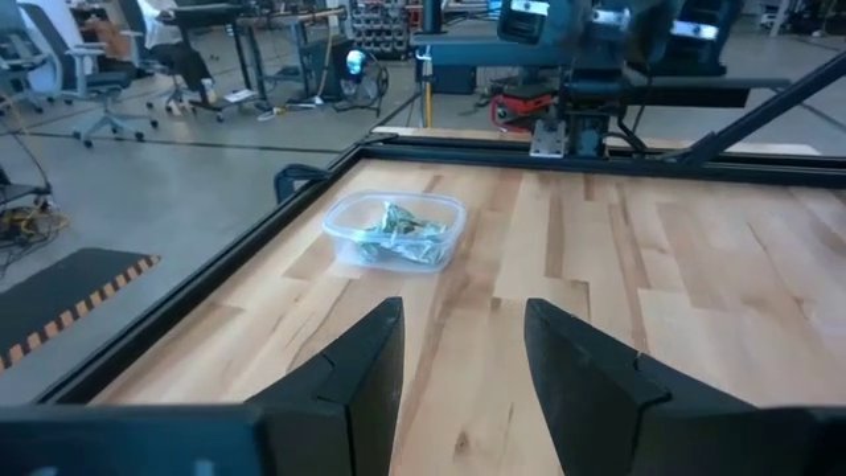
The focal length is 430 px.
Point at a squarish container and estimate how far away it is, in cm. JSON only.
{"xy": [368, 249], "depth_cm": 44.0}
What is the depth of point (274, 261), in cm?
46.9
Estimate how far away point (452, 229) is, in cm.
42.7
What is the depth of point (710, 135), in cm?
57.2
